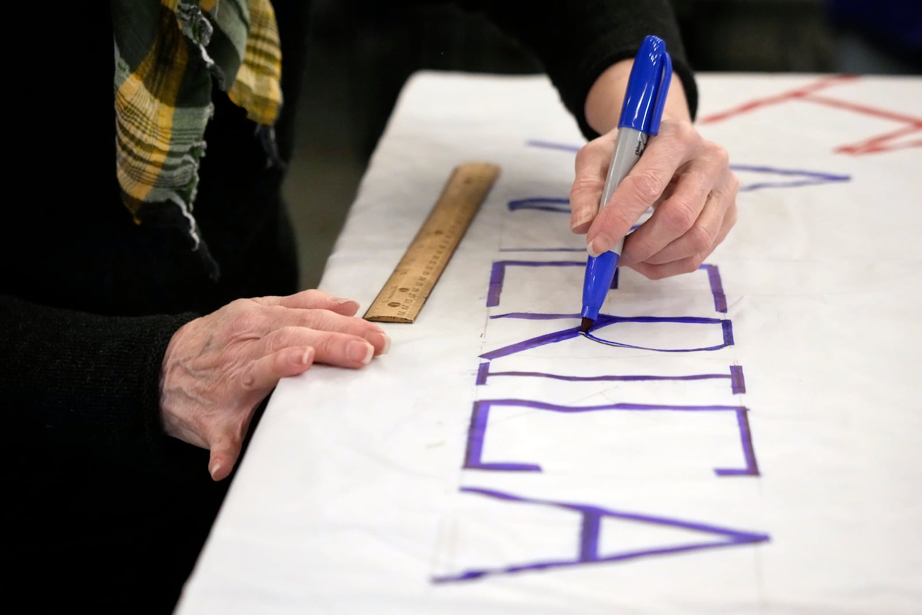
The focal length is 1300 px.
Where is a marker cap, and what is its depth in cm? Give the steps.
Position in the image: (647, 87)
Edge pixels: (638, 129), (657, 37)
Apparent size = √((657 - 638)² + (129 - 37)²) = 94 px
True size ≈ 4.5 cm
Depth = focal length × true size / apparent size = 1300 × 4.5 / 94 = 62.2 cm
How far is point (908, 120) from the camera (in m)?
0.852
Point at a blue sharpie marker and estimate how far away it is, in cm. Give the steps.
Position in the image: (627, 158)
Edge pixels: (583, 329), (657, 38)
Apparent size = √((657 - 583)² + (329 - 38)²) = 300 px
True size ≈ 14.3 cm
Depth = focal length × true size / apparent size = 1300 × 14.3 / 300 = 62.0 cm
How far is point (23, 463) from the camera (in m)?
0.690
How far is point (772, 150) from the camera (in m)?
0.817
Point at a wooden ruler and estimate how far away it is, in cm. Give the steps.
Position in the image: (433, 244)
Edge pixels: (384, 321), (487, 162)
Apparent size = √((487 - 384)² + (321 - 162)²) = 189 px
True size ≈ 10.1 cm
Depth = focal length × true size / apparent size = 1300 × 10.1 / 189 = 69.5 cm
